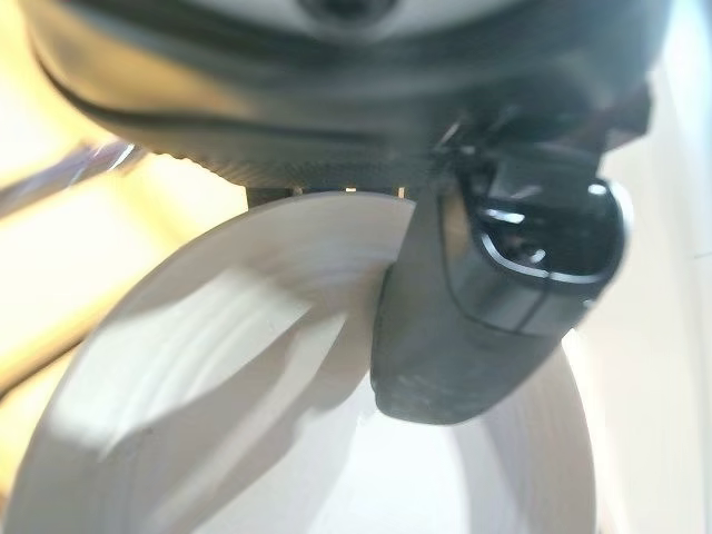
**Question:** At what distance from the camera does point (249,154) appear, in inches?
**Answer:** 2.8 inches

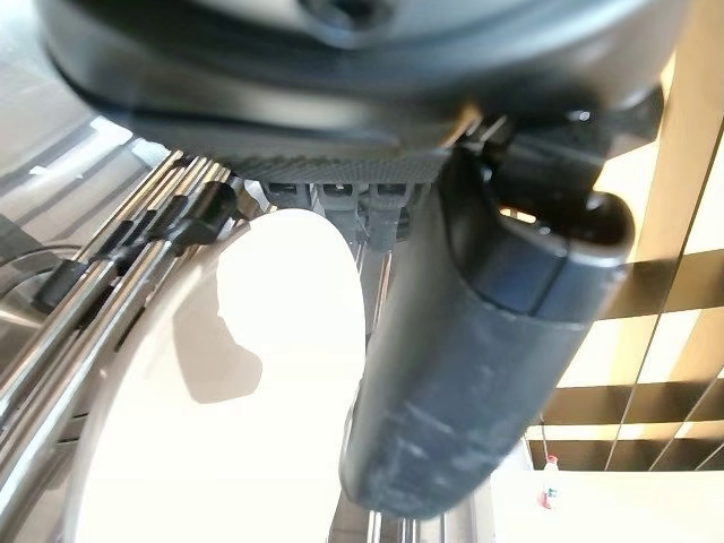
**Question:** At what distance from the camera does point (274,136) appear, in inches?
**Answer:** 2.0 inches

